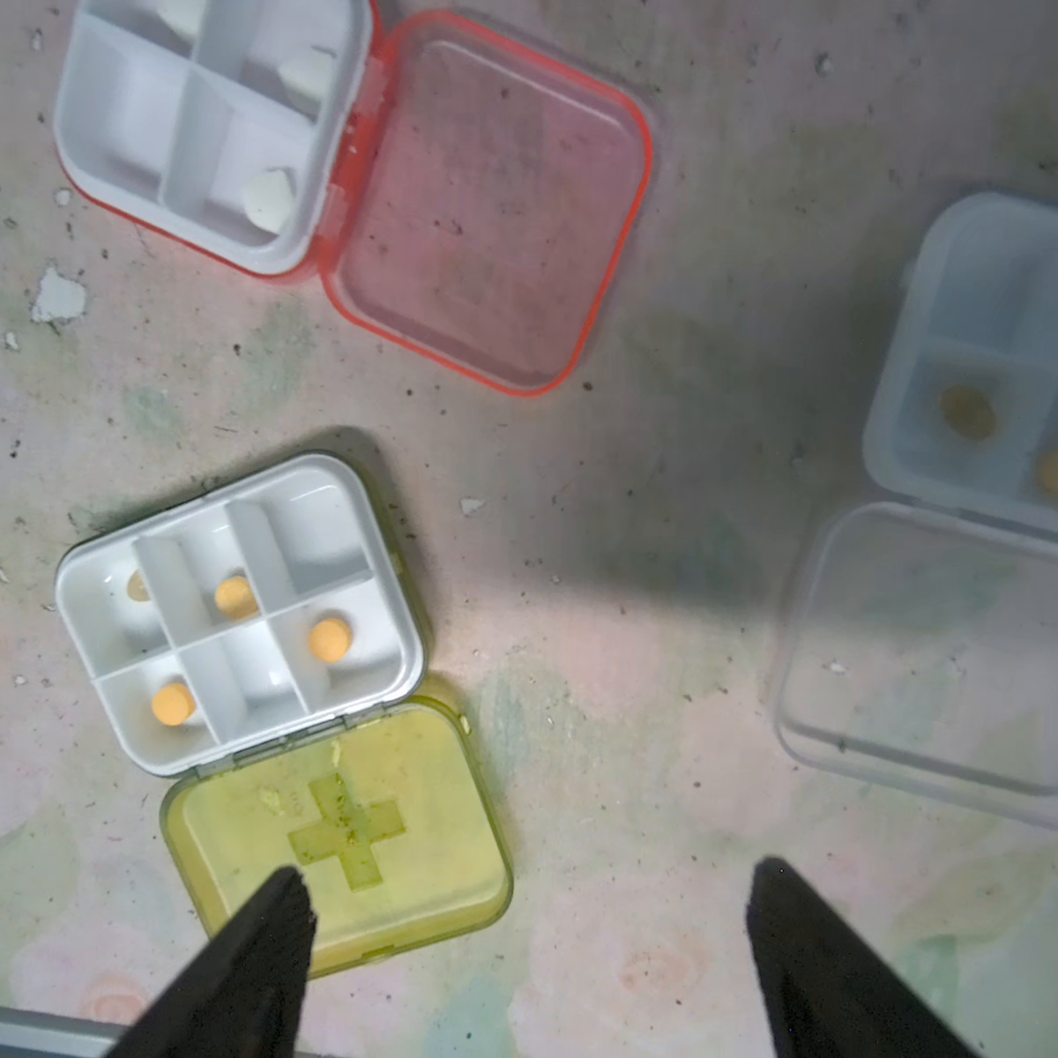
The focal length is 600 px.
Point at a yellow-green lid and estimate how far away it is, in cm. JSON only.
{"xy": [363, 806], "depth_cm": 18.7}
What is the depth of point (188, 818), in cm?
19.1
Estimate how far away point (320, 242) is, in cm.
15.5
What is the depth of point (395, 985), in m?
0.20
